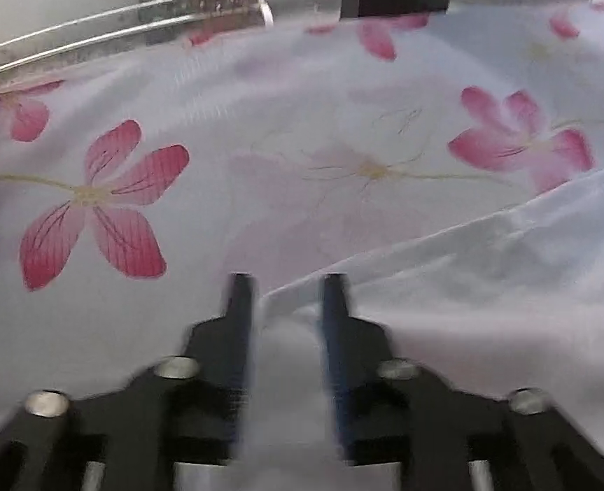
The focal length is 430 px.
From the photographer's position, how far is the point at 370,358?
0.303 feet

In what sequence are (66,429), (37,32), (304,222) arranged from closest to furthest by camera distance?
(66,429) → (304,222) → (37,32)

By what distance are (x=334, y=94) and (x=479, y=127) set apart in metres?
0.09

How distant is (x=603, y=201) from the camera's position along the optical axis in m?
0.20

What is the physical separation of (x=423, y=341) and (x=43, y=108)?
248 millimetres

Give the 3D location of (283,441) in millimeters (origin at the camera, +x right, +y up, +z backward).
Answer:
(-6, -69, -141)

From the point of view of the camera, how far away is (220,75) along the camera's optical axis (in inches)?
9.74

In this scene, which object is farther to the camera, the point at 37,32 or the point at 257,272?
the point at 37,32

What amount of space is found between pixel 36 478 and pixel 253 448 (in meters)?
0.10

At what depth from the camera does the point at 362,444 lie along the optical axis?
0.08 m

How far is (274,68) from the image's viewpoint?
25.4 cm

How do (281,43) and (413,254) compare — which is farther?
(281,43)

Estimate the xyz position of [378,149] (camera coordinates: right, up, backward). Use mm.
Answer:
(40, 49, -219)

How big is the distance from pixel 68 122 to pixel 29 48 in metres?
1.58

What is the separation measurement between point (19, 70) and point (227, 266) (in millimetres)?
1689

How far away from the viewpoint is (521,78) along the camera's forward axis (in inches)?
10.25

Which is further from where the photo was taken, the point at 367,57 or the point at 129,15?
the point at 129,15

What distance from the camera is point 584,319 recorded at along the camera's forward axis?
0.17m

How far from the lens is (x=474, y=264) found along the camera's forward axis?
0.18 meters

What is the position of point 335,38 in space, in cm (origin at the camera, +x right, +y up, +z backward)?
(2.4, 14.3, -27.7)

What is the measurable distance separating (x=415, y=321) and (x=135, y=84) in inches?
8.24

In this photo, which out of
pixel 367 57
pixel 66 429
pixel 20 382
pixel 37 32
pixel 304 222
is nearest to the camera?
pixel 66 429

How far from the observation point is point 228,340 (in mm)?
99
